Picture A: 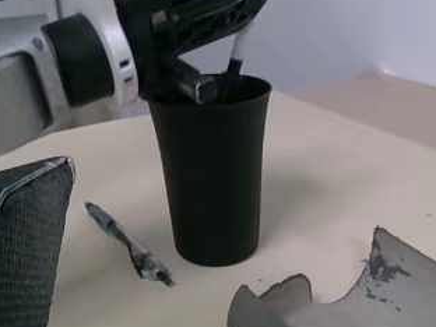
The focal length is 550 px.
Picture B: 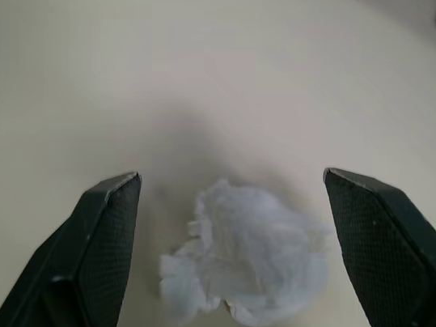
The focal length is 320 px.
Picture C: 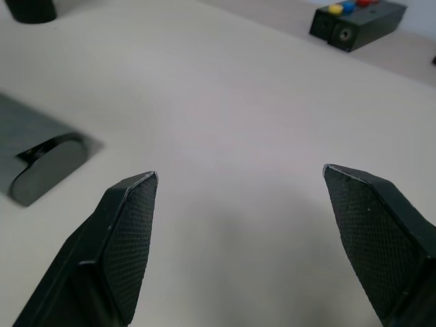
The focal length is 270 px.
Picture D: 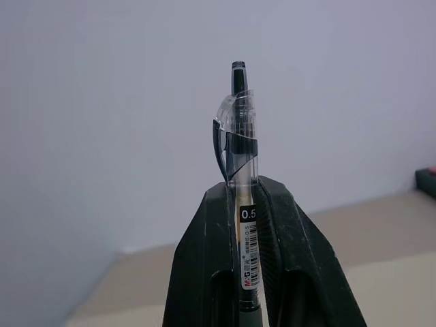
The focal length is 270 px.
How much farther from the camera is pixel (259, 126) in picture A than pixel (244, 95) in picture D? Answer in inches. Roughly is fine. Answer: 9
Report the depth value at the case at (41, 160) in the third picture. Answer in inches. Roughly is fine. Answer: 7
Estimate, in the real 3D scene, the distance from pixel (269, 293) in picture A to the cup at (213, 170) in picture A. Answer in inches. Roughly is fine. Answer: 3
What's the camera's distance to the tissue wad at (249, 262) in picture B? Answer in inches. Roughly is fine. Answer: 5
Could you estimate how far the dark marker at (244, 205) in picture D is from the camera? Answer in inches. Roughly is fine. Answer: 4
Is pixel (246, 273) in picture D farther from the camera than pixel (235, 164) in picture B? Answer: no
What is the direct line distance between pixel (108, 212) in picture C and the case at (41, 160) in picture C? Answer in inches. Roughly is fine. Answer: 6
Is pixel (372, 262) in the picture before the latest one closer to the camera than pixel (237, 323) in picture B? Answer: yes
